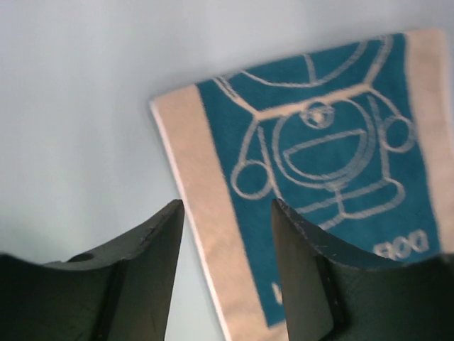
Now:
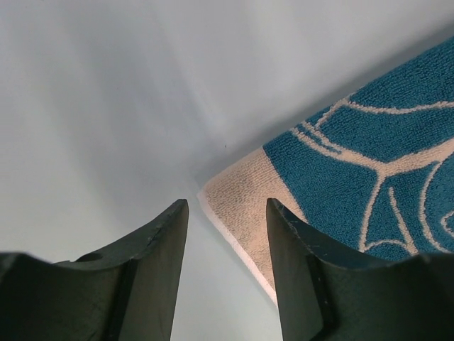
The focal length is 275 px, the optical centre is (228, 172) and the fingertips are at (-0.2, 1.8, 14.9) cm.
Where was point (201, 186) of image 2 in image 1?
[152, 100]
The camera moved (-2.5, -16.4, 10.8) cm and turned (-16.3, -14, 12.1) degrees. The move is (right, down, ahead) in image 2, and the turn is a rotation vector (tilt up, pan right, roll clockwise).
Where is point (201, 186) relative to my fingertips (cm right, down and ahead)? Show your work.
Match in image 1: (152, 100)
Lens distortion: small
With the camera's turn undone = (152, 100) rotated by (16.3, 14, -12.1) degrees = (194, 26)
Parallax in y = 26 - 186 = -160 px
Pixels from centre = 26 - 172 = -146 px
Depth = (focal length * move down - pixels from centre * move ahead) / parallax = (275 * (-16.4) - (-146) * 10.8) / (-160) = (-4510 - (-1576.8)) / (-160) = -2933.2 / (-160) = 18.3 cm
Right of the camera = (x - centre x) * depth / focal length = (201 - 228) * 18.3 / 275 = -1.8 cm
Down from the camera = (y - centre y) * depth / focal length = (186 - 172) * 18.3 / 275 = 0.9 cm
Offset = (right, down, depth) - fingertips = (-1.8, 0.9, 18.3) - (-0.2, 1.8, 14.9) = (-1.6, -0.9, 3.4) cm
Is that point where the fingertips would close? no
